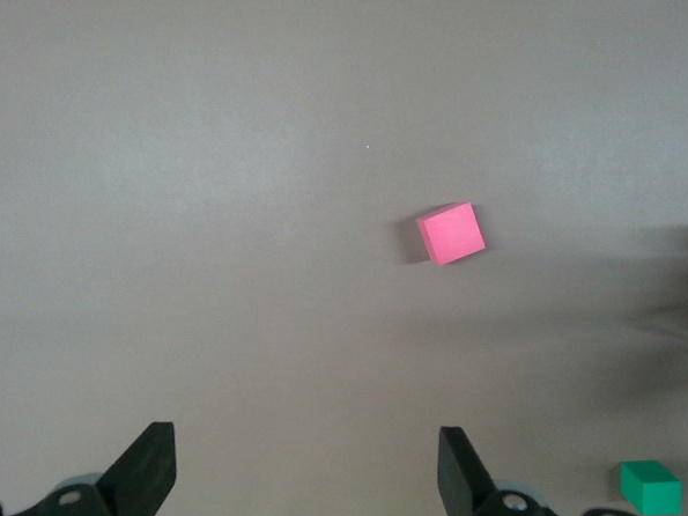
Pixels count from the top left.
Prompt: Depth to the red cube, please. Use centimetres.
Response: 53.7

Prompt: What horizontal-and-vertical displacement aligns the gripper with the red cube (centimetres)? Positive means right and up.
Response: (14.7, 8.8)

